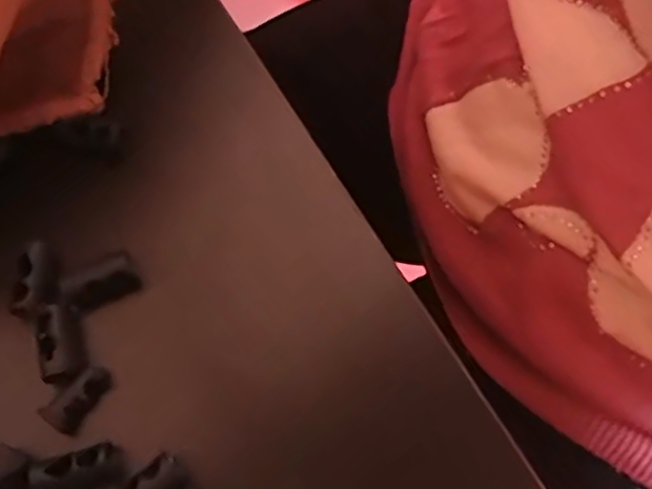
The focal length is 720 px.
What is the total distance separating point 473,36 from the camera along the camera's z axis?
1.082 feet

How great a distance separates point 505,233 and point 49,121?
7.39 inches

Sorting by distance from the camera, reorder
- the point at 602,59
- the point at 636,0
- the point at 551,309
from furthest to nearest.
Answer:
the point at 551,309 > the point at 602,59 > the point at 636,0

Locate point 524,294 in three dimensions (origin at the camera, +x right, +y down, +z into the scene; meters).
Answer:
(0.083, 0.021, 0.299)

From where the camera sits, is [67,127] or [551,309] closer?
[67,127]

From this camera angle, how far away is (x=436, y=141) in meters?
0.330

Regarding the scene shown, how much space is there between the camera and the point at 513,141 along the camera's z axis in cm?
29.7

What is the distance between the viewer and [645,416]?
283 millimetres

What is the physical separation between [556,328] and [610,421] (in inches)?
1.67

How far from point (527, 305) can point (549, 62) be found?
99 mm

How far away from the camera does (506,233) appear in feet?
0.993

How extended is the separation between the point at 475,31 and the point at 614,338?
0.496ft

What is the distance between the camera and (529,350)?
0.301m

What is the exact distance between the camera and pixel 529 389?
0.303 m

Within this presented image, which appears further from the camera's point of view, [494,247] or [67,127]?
[494,247]

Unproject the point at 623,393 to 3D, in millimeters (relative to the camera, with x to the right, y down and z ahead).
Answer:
(117, 59, 283)

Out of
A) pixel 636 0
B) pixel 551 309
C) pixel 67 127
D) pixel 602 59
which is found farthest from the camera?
pixel 551 309

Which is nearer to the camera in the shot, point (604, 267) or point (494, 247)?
point (604, 267)

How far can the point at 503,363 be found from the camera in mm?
309

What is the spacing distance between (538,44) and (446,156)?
0.065 meters

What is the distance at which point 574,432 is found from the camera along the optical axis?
0.296 m

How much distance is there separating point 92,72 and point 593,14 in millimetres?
184

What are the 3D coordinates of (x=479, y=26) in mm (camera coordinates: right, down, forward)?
(71, -100, 327)
